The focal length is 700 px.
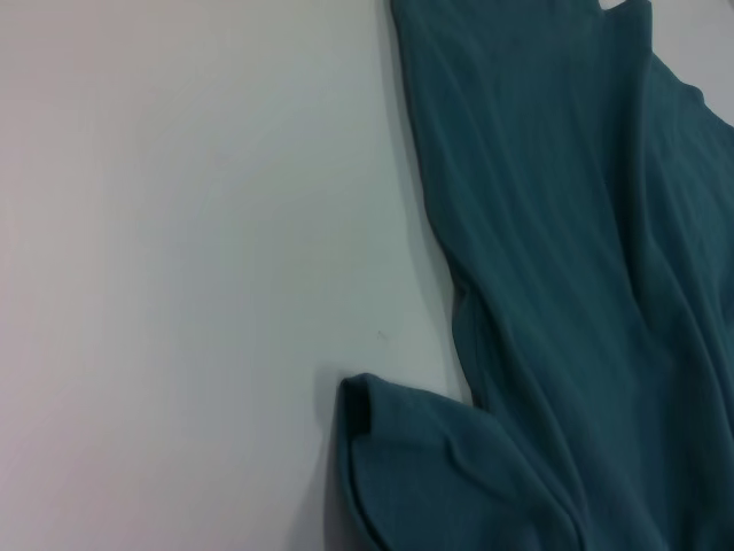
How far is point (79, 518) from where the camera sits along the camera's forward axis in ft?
0.504

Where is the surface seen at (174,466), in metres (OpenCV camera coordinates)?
(-0.045, 0.046, 0.173)

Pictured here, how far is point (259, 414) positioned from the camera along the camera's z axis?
19.6 centimetres

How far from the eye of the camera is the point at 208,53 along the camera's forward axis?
0.245m

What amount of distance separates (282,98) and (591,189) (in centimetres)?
22.6

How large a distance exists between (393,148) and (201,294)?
0.130m

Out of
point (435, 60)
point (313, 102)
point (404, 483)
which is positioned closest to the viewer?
point (404, 483)

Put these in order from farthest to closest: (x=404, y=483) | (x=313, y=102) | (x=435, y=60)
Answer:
(x=435, y=60) > (x=313, y=102) > (x=404, y=483)

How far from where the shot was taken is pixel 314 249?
9.41 inches

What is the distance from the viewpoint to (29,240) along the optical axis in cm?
17.2

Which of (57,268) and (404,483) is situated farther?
(404,483)

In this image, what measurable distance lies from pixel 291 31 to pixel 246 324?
0.455ft

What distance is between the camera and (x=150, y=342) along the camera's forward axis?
183mm

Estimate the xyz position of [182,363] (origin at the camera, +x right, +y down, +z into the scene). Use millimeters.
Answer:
(-47, 22, 186)

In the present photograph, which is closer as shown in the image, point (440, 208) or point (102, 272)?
point (102, 272)

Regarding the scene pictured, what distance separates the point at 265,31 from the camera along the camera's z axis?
0.895 ft

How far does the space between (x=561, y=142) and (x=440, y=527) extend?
0.877 ft

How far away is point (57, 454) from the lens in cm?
15.6

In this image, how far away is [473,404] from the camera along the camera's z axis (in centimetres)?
26.0

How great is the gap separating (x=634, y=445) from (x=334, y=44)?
8.75 inches

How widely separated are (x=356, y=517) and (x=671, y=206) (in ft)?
1.181

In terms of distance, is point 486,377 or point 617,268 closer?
point 486,377

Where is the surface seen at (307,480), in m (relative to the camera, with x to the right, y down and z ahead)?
(-0.014, 0.056, 0.198)
